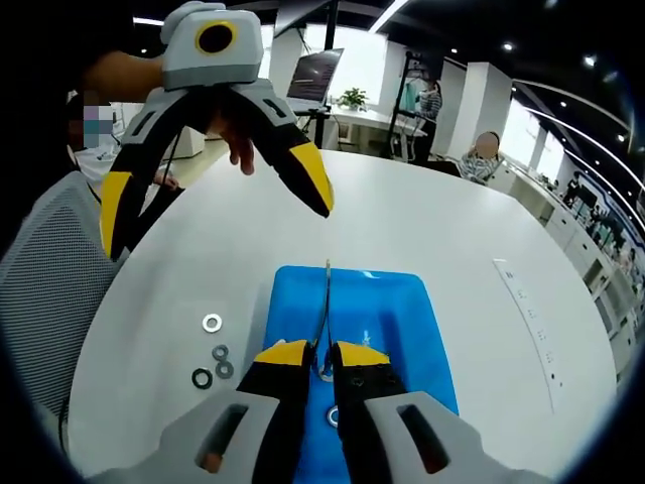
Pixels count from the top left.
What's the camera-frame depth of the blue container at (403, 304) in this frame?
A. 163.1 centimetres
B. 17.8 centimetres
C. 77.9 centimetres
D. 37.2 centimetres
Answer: B.
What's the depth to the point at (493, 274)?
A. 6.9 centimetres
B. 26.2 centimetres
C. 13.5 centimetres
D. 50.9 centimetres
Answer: B.
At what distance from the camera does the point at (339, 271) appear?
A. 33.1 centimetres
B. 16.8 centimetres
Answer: B.
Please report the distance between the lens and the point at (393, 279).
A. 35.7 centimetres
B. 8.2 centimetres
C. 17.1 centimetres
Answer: C.
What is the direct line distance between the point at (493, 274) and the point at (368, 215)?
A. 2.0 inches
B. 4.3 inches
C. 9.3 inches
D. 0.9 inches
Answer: C.
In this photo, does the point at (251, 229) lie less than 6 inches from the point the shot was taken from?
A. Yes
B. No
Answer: B.
